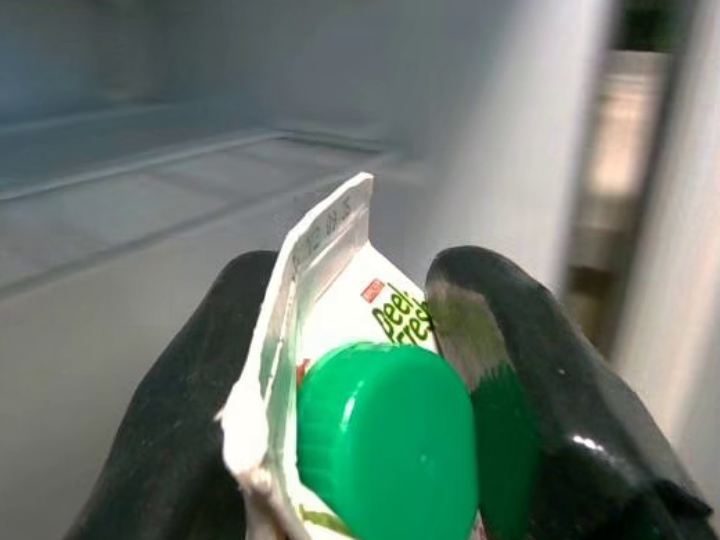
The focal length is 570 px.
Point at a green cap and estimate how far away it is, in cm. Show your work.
Location: (385, 411)
Endpoints: (298, 445), (474, 445)
Apparent size = 474 - 298 = 176 px
Actual size ≈ 2.2 cm
Distance from the camera = focal length * actual size / apparent size = 570 * 2.2 / 176 = 7.1 cm
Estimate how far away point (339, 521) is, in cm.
6.3
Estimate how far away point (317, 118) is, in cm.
38.7
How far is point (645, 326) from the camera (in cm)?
28.0
